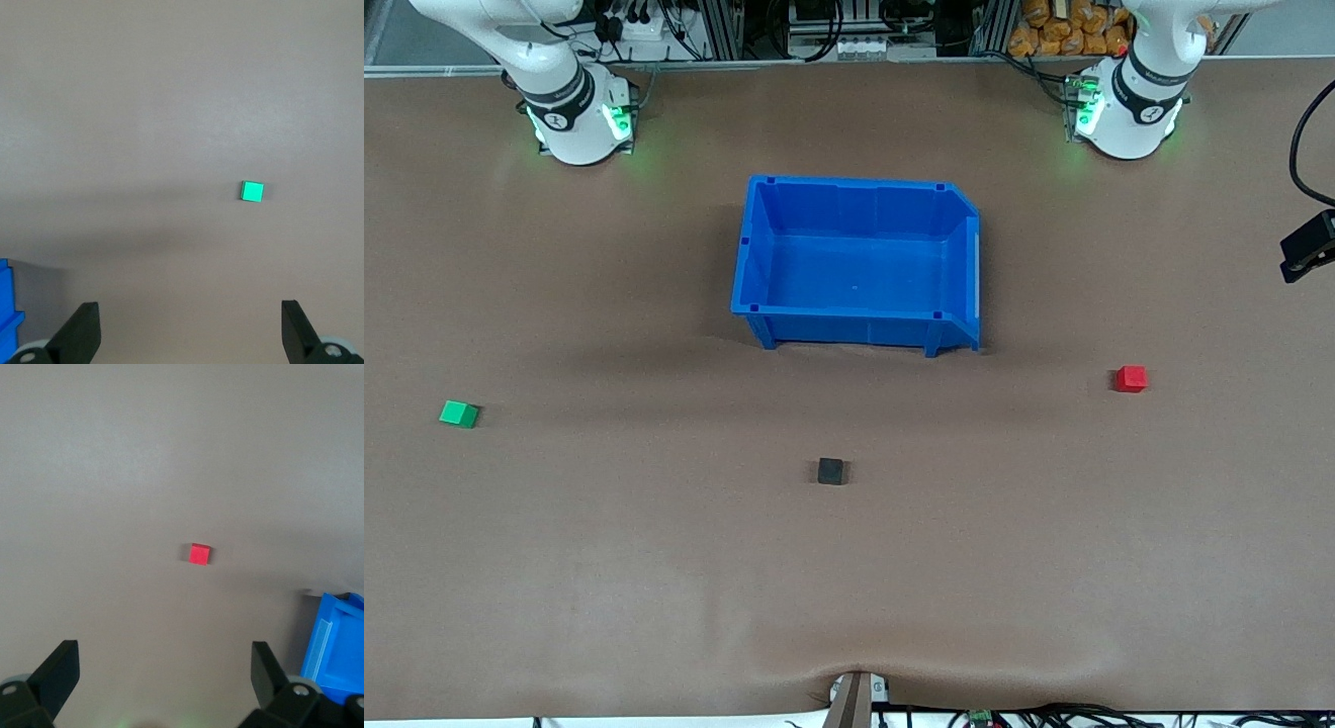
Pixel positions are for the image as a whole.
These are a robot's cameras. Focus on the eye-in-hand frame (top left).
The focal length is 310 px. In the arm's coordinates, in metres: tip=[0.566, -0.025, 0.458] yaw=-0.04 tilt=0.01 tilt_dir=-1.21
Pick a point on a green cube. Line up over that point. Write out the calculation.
Green cube: pixel (252, 192)
Going straight down, the gripper lands at: (203, 194)
Offset right in the image ≈ 0.095 m
Offset up in the image ≈ 0.006 m
Image right, in the arm's axes = (cos(yaw), sin(yaw)) = (cos(-0.04), sin(-0.04)) = (0.999, -0.040)
Image up, in the arm's axes = (-sin(yaw), cos(yaw)) = (0.040, 0.999)
Move = offset right × image right + offset up × image up = 0.095 × (0.999, -0.040) + 0.006 × (0.040, 0.999) = (0.095, 0.002) m
Target = tip + move = (0.566, -0.025) + (0.095, 0.002) = (0.661, -0.023) m
Length of the move = √(0.095² + 0.002²) = 0.095 m
Lined up before the move (within 0.02 m)? 0.095 ≥ 0.02, so no
